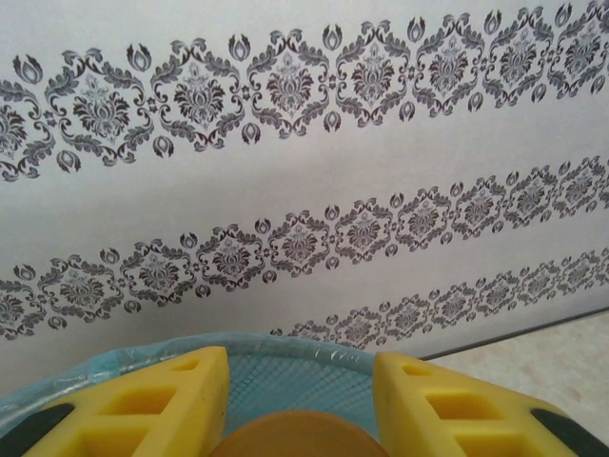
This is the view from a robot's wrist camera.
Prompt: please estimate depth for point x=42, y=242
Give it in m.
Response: about 0.264 meters

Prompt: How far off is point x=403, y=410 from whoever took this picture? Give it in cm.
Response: about 6.8 centimeters

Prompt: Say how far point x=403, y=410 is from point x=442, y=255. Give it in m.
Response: about 0.341 meters

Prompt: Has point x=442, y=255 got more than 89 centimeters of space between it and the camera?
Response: no

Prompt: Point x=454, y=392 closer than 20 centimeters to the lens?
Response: yes

